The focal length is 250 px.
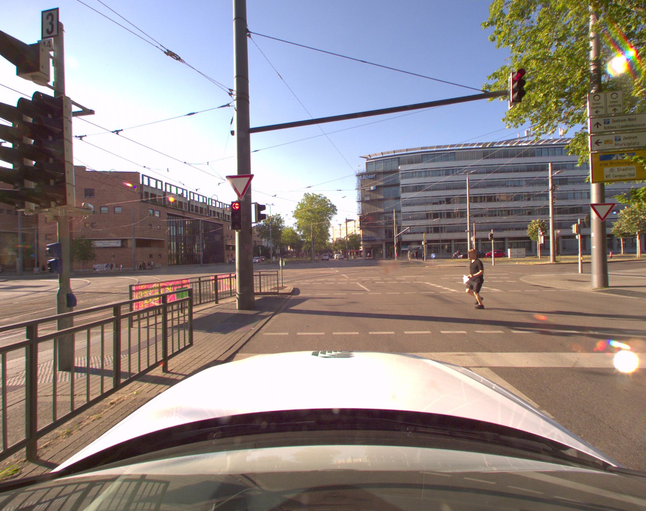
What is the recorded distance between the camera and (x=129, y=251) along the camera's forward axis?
53928mm

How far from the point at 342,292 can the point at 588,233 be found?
74.0m

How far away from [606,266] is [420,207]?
40403 millimetres

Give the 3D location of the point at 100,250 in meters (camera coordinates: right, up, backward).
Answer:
(-45.42, 0.92, -53.29)

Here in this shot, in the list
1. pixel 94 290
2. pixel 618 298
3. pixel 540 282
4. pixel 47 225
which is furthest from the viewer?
pixel 47 225

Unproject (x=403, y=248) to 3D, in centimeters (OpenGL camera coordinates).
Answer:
(1983, 160, -6176)

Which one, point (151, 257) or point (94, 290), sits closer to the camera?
point (94, 290)

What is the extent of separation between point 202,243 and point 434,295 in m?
62.2

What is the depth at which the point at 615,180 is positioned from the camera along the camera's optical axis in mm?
9692

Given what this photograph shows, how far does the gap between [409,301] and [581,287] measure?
8258 mm

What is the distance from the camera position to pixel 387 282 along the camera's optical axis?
13578 millimetres

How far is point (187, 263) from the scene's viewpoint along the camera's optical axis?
6724cm

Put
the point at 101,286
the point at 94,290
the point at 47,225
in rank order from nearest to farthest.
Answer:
1. the point at 94,290
2. the point at 101,286
3. the point at 47,225

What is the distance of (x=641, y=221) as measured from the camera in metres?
25.1

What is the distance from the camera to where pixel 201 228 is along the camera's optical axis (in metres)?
69.9

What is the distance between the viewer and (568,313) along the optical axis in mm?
6197

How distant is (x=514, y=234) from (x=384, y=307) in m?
64.3

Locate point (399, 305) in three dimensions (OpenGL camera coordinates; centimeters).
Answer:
(227, -147, -750)

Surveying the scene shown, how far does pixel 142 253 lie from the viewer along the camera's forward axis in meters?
55.1

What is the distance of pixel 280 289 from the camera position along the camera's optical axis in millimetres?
11058

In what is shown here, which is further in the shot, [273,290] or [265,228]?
[265,228]

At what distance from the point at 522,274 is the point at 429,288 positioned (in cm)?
985

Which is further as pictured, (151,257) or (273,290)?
(151,257)
